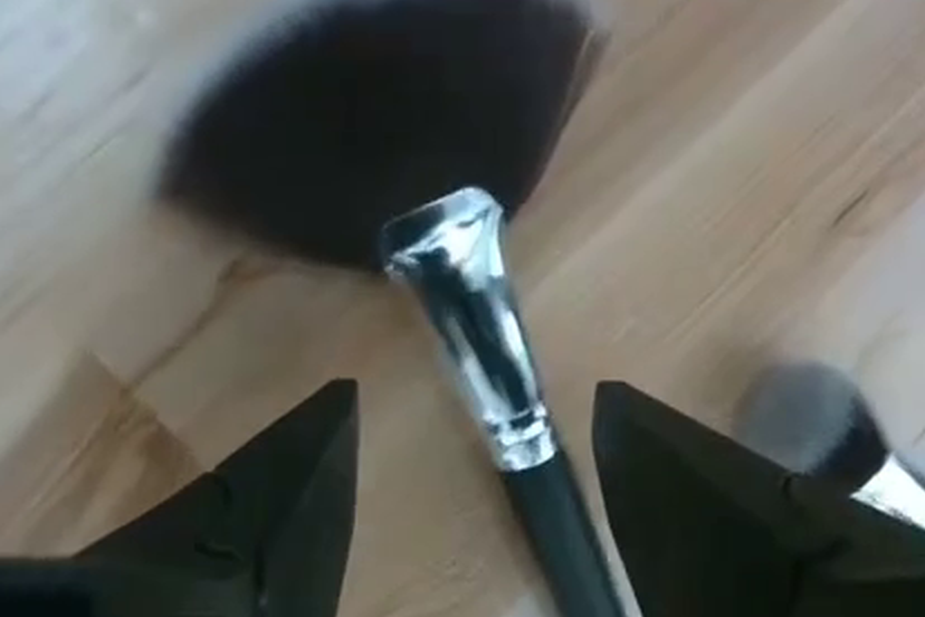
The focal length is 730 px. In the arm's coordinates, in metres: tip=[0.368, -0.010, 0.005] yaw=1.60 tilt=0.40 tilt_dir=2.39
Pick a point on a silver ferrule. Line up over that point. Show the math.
Silver ferrule: pixel (443, 258)
Spot straight below the gripper: (479, 415)
Error right in the picture ≈ -0.007 m
Error up in the picture ≈ 0.024 m
Picture right, in the arm's axes = (cos(yaw), sin(yaw)) = (cos(1.60), sin(1.60)) = (-0.029, 1.000)
Picture up, in the arm's axes = (-sin(yaw), cos(yaw)) = (-1.000, -0.029)
Move = error right × picture right + error up × picture up = -0.007 × (-0.029, 1.000) + 0.024 × (-1.000, -0.029) = (-0.024, -0.008) m
Goal = tip + move = (0.368, -0.010) + (-0.024, -0.008) = (0.344, -0.018) m
Distance to move = √((-0.024)² + (-0.008)²) = 0.025 m
Already lined up (within 0.02 m)? 0.025 ≥ 0.02, so no
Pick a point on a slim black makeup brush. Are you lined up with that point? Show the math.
Slim black makeup brush: pixel (369, 128)
Spot straight below the gripper: (479, 415)
Error right in the picture ≈ -0.016 m
Error up in the picture ≈ 0.043 m
Picture right, in the arm's axes = (cos(yaw), sin(yaw)) = (cos(1.60), sin(1.60)) = (-0.029, 1.000)
Picture up, in the arm's axes = (-sin(yaw), cos(yaw)) = (-1.000, -0.029)
Move = error right × picture right + error up × picture up = -0.016 × (-0.029, 1.000) + 0.043 × (-1.000, -0.029) = (-0.043, -0.017) m
Goal = tip + move = (0.368, -0.010) + (-0.043, -0.017) = (0.325, -0.027) m
Distance to move = √((-0.043)² + (-0.017)²) = 0.046 m
Lined up (within 0.02 m)? 0.046 ≥ 0.02, so no
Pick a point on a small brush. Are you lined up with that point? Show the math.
Small brush: pixel (805, 425)
Spot straight below the gripper: (479, 415)
Error right in the picture ≈ 0.077 m
Error up in the picture ≈ -0.010 m
Picture right, in the arm's axes = (cos(yaw), sin(yaw)) = (cos(1.60), sin(1.60)) = (-0.029, 1.000)
Picture up, in the arm's axes = (-sin(yaw), cos(yaw)) = (-1.000, -0.029)
Move = error right × picture right + error up × picture up = 0.077 × (-0.029, 1.000) + (-0.010) × (-1.000, -0.029) = (0.008, 0.077) m
Goal = tip + move = (0.368, -0.010) + (0.008, 0.077) = (0.376, 0.067) m
Distance to move = √(0.008² + 0.077²) = 0.077 m
Lined up (within 0.02 m)? 0.077 ≥ 0.02, so no
